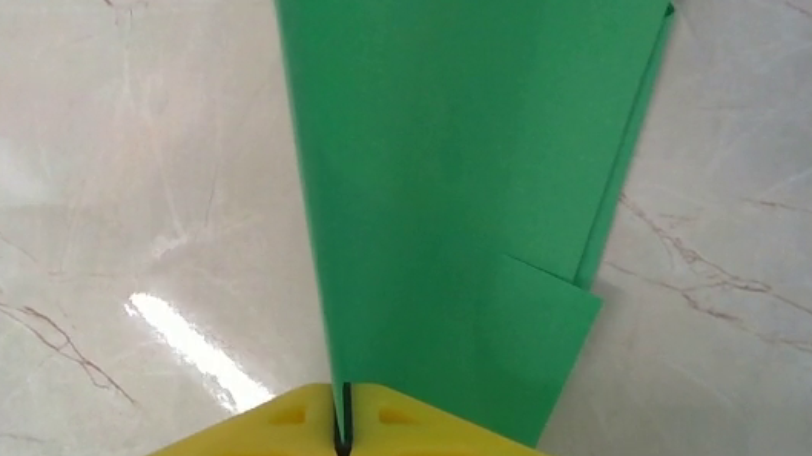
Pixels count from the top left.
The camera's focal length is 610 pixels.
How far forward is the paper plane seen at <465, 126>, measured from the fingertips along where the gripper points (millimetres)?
Depth-wise, along the approach, the paper plane seen at <465, 126> lies in front of the fingers by 28 mm.
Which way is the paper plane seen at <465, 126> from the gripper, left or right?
With respect to the fingers, the paper plane seen at <465, 126> is located on the right.
